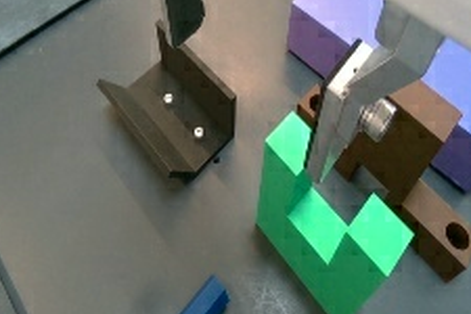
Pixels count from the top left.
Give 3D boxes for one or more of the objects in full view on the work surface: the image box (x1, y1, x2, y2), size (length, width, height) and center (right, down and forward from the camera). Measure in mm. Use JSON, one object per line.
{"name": "black metal bracket", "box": [98, 21, 237, 178], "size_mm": [124, 87, 47], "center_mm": [-73, -41, 340]}

